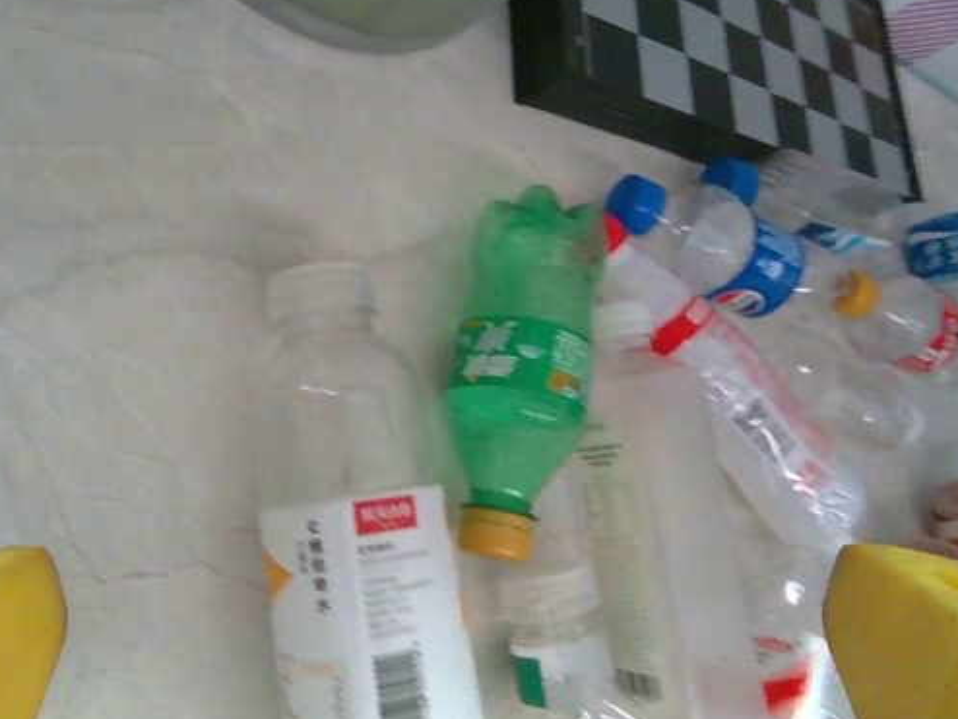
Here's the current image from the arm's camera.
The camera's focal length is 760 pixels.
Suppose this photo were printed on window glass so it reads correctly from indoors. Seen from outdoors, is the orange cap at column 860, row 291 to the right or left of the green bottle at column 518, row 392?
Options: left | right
left
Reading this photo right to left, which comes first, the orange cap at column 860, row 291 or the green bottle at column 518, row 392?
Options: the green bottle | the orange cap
the orange cap
